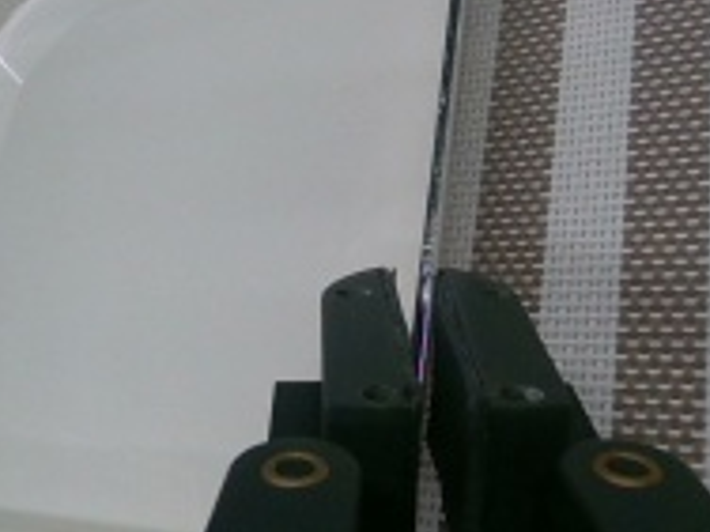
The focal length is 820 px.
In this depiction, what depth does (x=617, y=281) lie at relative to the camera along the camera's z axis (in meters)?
0.115

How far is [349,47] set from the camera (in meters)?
0.155

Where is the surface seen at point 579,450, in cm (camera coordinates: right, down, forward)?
(1.9, 1.6, 7.0)

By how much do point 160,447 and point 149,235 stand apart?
1.85 inches

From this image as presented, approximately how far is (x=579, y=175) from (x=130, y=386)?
0.085 meters

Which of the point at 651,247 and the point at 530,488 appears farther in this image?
the point at 651,247

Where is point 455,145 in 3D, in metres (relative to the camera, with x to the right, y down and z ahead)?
(0.016, -0.020, 0.136)

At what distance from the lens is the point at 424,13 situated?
15.1cm

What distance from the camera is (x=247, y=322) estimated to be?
0.135m

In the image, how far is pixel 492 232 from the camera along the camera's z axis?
5.05 inches

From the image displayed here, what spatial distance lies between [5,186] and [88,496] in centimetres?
8.5

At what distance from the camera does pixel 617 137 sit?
0.124m

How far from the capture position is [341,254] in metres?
0.129

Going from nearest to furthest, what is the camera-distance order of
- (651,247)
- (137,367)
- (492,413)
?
(492,413) → (651,247) → (137,367)

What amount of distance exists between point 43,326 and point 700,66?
131 mm

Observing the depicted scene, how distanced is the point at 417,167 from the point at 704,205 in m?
0.042

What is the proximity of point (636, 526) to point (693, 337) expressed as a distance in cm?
5.4

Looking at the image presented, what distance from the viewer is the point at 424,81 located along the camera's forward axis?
0.145 m

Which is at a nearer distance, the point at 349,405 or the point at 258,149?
the point at 349,405

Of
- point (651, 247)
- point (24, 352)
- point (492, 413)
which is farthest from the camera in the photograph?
point (24, 352)

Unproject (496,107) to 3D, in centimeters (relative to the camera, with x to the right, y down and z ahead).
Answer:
(2.3, -2.6, 13.7)

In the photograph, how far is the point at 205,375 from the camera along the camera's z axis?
0.444 feet

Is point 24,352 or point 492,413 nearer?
point 492,413
